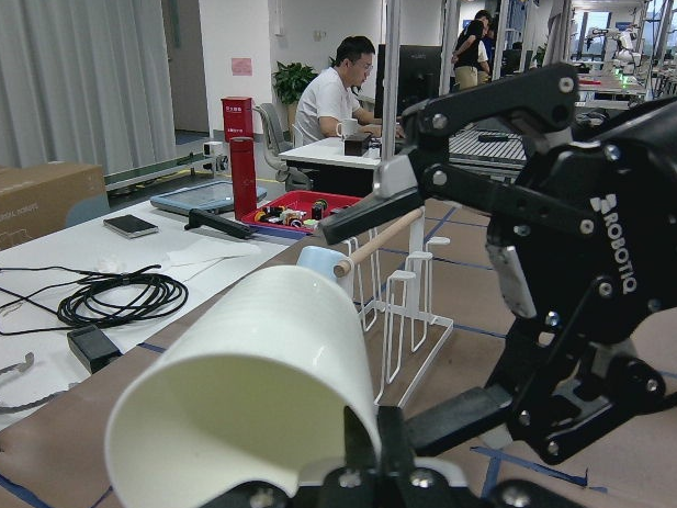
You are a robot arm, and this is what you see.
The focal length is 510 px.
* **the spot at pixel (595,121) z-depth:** 206 mm.
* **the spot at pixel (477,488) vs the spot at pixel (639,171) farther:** The spot at pixel (477,488).
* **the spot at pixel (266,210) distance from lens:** 1369 mm.
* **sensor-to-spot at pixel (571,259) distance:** 192 mm.
